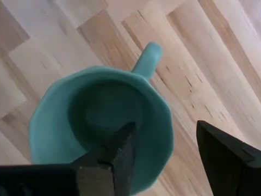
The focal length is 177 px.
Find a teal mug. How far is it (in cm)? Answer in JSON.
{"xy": [99, 120], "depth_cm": 19.2}
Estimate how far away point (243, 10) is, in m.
0.215
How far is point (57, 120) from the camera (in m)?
0.128
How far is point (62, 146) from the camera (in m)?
0.130
